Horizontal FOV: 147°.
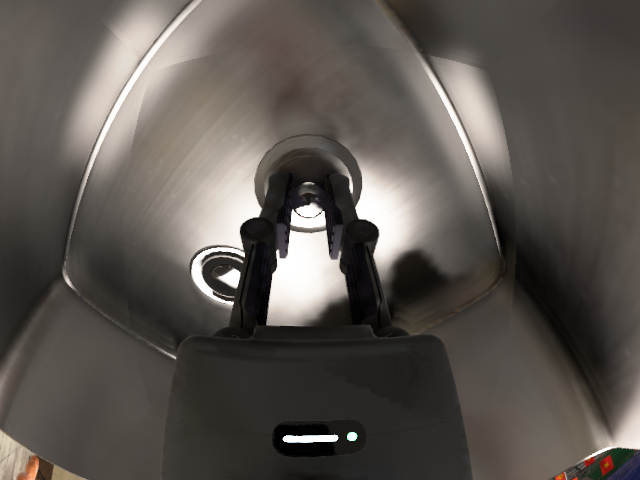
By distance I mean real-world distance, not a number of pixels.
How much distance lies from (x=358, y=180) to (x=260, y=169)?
0.195ft

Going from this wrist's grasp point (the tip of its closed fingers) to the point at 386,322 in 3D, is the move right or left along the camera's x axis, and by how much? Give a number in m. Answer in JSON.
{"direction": "right", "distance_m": 0.030}

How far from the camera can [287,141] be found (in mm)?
132

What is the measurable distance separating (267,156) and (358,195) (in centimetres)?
6.1

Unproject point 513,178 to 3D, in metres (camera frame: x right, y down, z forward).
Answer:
(0.143, -0.045, 0.142)

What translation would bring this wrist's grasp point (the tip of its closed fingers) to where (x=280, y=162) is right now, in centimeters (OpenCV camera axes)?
(-1.7, -2.6, 0.3)

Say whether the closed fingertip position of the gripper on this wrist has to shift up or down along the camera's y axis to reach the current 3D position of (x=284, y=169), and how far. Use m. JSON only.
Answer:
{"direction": "up", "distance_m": 0.022}

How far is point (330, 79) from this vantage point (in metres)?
0.15

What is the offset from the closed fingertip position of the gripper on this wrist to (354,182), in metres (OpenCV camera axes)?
(0.027, -0.016, 0.013)

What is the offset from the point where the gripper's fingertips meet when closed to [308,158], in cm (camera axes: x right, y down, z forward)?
(0.0, -2.8, 0.2)

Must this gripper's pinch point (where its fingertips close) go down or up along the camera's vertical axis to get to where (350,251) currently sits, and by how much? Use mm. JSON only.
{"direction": "down", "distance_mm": 24}

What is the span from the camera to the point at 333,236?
0.370 ft

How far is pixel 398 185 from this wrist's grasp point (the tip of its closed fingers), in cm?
10.3

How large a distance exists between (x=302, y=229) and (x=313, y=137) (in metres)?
0.06

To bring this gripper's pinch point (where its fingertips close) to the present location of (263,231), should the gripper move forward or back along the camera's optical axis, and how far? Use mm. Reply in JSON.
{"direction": "back", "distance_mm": 36}

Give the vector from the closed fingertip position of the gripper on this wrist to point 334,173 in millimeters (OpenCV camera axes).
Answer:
(15, -20, 8)

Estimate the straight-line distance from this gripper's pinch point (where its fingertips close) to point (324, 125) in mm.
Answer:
75

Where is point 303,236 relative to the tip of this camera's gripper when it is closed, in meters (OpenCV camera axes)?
(-0.009, 0.016, 0.094)

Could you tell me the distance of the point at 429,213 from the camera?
0.22 metres

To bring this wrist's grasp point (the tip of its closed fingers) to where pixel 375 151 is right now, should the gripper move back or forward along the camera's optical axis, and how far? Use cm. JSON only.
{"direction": "forward", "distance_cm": 4.9}
